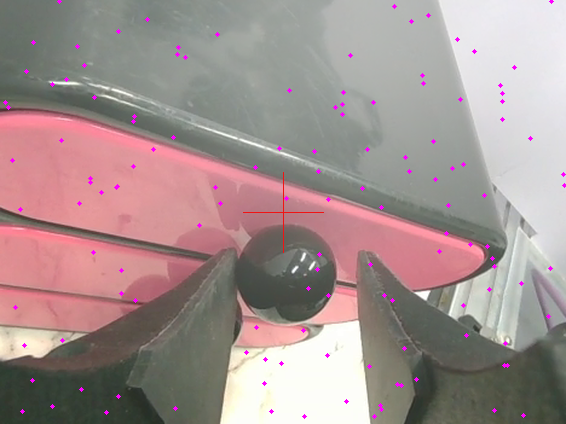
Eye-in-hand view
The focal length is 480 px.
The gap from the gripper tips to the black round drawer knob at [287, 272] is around 0.7 inches.
